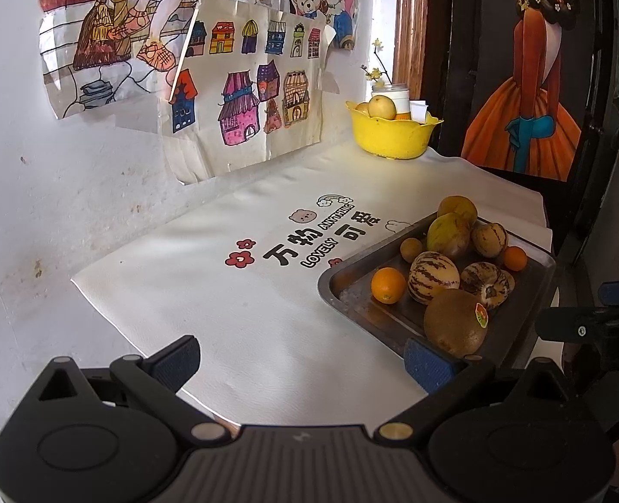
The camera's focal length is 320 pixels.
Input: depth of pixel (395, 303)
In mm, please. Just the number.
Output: 298
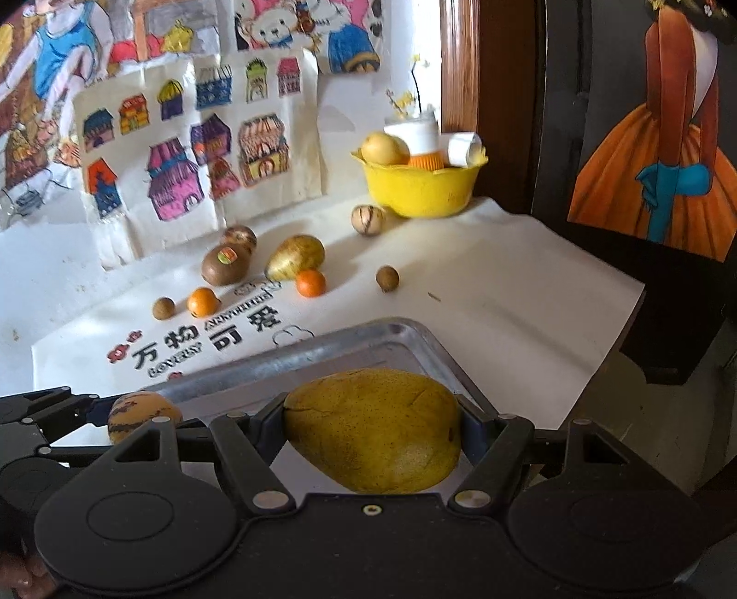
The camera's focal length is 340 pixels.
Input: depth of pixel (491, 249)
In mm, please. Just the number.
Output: 450
